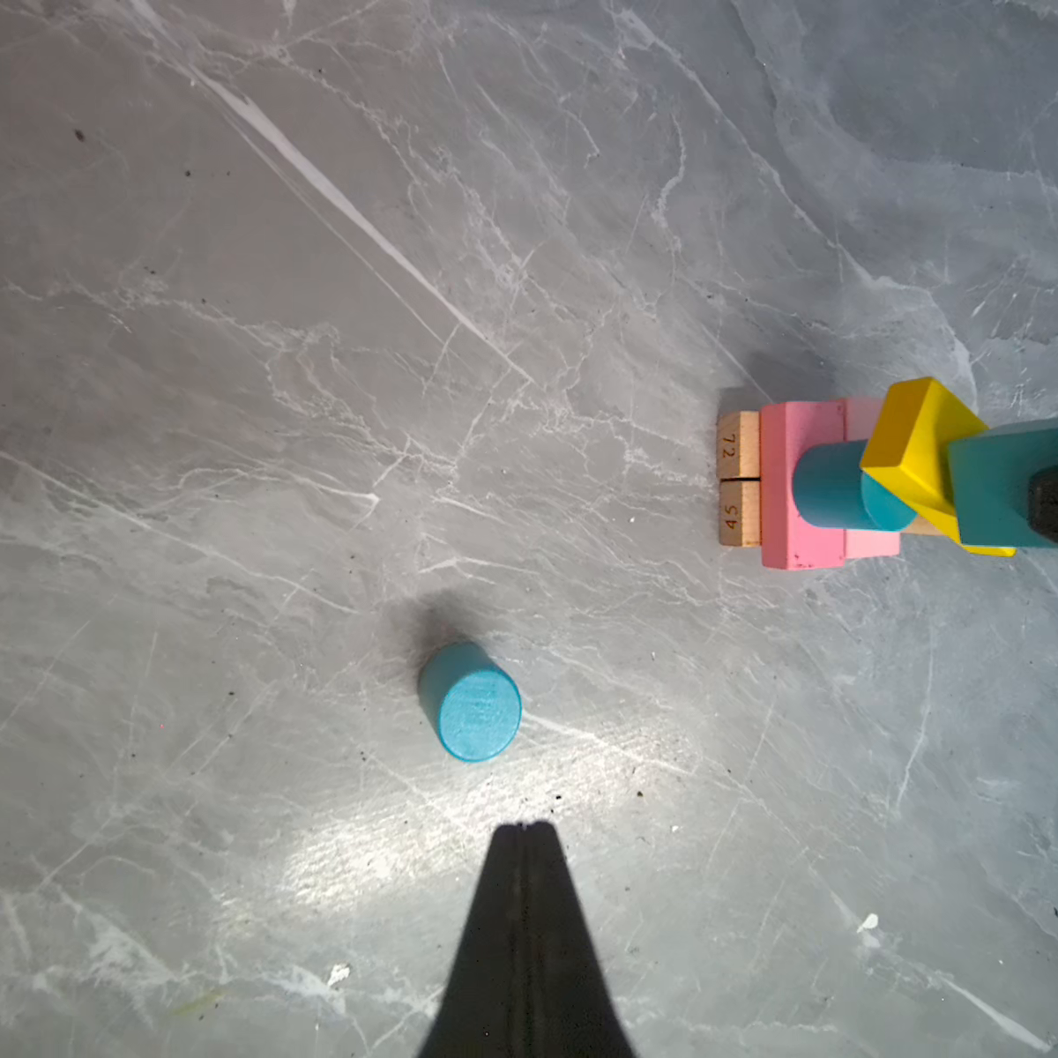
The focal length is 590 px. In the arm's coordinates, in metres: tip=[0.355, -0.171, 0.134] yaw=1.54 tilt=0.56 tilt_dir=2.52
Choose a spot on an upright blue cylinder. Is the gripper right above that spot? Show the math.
Upright blue cylinder: at (835, 487)
Where the gripper would land: (404, 672)
Error right in the image ~ 0.141 m
Error up in the image ~ 0.060 m
Image right, in the arm's axes = (cos(yaw), sin(yaw)) = (cos(1.54), sin(1.54)) = (0.031, 1.000)
Image up, in the arm's axes = (-sin(yaw), cos(yaw)) = (-1.000, 0.031)
Move = error right * image right + error up * image up = 0.141 * (0.031, 1.000) + 0.060 * (-1.000, 0.031) = (-0.056, 0.143) m
New position = tip + move = (0.355, -0.171) + (-0.056, 0.143) = (0.299, -0.028) m
Distance to move = sqrt((-0.056)**2 + 0.143**2) = 0.154 m
Lined up (within 0.02 m)? 0.154 >= 0.02, so no
